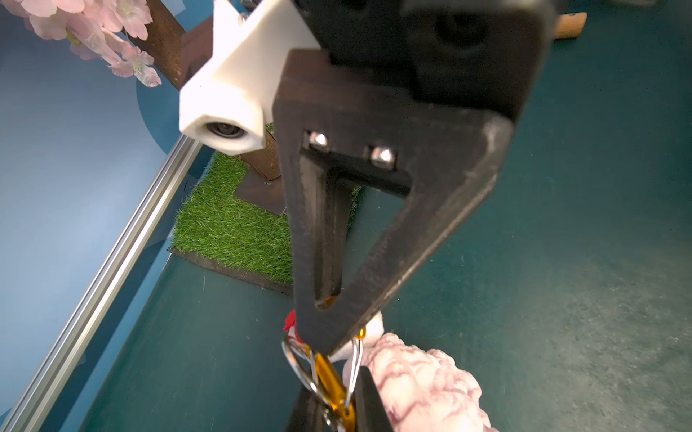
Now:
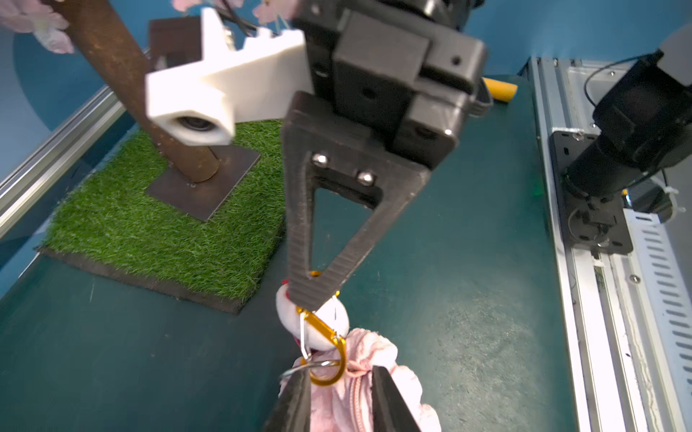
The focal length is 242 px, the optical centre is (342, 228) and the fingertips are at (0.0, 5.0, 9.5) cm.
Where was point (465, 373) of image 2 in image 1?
[598, 389]
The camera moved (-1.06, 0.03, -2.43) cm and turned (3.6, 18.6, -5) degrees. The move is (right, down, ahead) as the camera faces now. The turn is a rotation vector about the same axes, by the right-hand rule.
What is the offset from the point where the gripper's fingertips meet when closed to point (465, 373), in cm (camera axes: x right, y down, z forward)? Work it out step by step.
In image 1: (598, 389)
Lens distortion: small, but non-square pixels can throw off triangulation
Estimated depth ≈ 25.2 cm
Right of the camera ≈ 12.9 cm
Down from the camera ≈ 14.1 cm
Offset = (right, down, depth) - fingertips = (12.9, 14.1, 25.2) - (0.0, 5.0, 9.5) = (12.9, 9.1, 15.7) cm
Between the fingers? no
